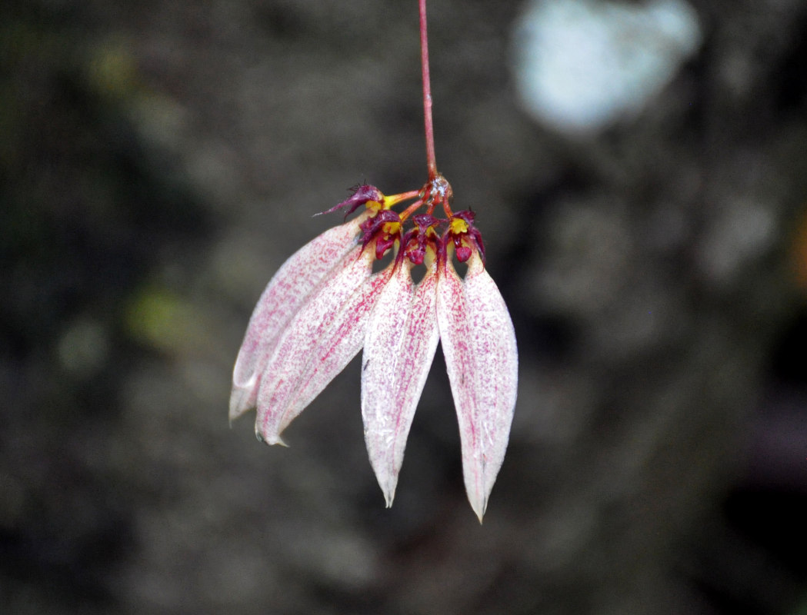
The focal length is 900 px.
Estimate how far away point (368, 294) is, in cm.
7.7
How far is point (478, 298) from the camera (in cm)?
7.5
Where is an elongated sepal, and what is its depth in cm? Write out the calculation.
Pixel: (478, 371)
Endpoints: (474, 246), (481, 519)
Span in pixels = √((481 − 474)² + (519 − 246)²) = 273 px
Actual span ≈ 2.2 cm
Depth = focal length × actual span ÷ span in pixels = 900 × 2.2 ÷ 273 = 7.3 cm
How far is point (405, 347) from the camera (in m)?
0.073
